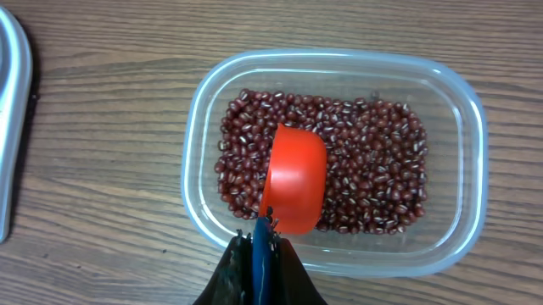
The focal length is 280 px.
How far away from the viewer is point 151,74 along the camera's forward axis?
0.244 meters

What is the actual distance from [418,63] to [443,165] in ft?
0.328

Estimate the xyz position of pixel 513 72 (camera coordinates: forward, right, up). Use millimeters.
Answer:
(210, 188, 61)

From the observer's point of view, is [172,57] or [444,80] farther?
[172,57]

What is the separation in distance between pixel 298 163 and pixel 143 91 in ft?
0.567

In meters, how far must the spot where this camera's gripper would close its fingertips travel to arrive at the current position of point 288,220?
0.049

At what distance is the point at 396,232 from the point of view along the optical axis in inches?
6.87

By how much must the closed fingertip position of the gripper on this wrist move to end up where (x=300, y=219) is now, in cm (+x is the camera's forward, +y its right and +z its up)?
(4.8, 1.7, -0.1)

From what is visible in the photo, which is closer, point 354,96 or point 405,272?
point 405,272

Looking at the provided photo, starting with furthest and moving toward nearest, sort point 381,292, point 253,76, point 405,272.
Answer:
point 381,292 → point 253,76 → point 405,272

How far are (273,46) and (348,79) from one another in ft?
0.315

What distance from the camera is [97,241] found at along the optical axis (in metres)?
0.231

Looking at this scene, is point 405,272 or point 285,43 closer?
point 405,272

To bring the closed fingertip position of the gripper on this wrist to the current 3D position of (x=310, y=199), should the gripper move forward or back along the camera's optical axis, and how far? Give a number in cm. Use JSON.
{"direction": "forward", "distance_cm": 4.5}

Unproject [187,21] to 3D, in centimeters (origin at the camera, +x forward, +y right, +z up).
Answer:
(24.6, -7.3, 11.7)

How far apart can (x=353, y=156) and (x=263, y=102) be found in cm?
7.2

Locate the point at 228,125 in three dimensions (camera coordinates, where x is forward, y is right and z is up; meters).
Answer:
(0.183, -0.027, 0.017)

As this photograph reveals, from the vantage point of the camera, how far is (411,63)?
146 millimetres

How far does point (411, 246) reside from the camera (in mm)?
198

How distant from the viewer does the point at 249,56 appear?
0.154 m

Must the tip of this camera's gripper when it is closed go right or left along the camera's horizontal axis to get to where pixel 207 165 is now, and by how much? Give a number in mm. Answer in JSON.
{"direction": "left", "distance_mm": 37}

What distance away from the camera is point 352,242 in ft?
0.615

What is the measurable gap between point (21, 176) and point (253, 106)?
226 millimetres

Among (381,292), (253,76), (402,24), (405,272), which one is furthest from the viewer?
(402,24)

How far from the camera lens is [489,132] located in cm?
20.7

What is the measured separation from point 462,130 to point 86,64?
0.987ft

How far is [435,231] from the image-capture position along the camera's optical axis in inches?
7.93
